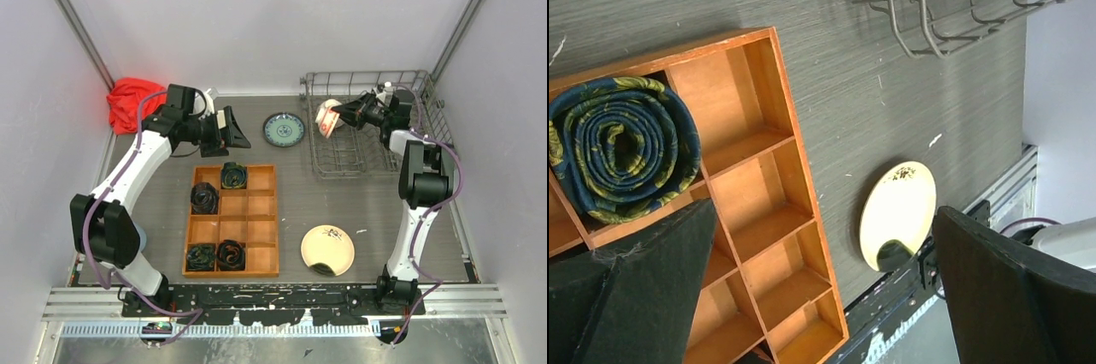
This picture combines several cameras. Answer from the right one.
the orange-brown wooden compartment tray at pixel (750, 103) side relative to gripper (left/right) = left
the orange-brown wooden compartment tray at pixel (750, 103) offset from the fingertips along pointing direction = 6.9 inches
